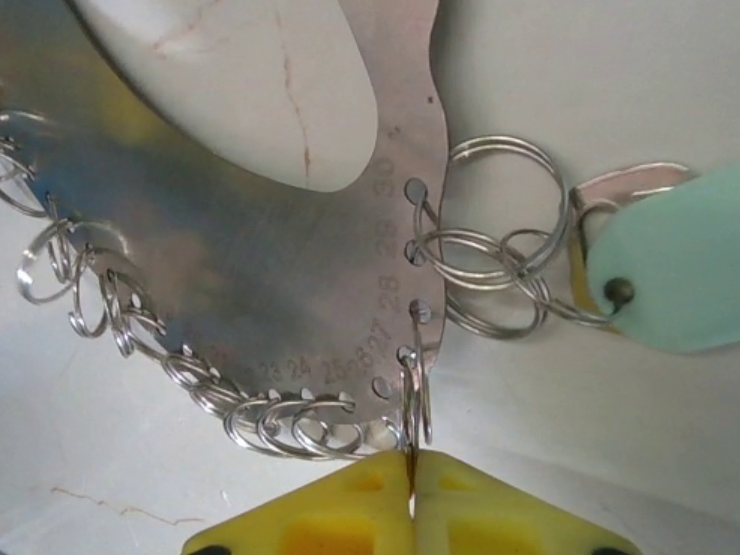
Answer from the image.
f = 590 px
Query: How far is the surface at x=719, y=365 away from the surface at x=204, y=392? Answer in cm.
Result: 11.5
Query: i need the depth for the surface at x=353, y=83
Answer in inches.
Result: 3.9
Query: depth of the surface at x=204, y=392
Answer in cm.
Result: 14.9
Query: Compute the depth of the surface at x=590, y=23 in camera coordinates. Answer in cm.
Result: 7.5
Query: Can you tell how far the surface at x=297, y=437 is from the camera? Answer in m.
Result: 0.135
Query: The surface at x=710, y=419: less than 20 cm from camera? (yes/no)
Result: yes
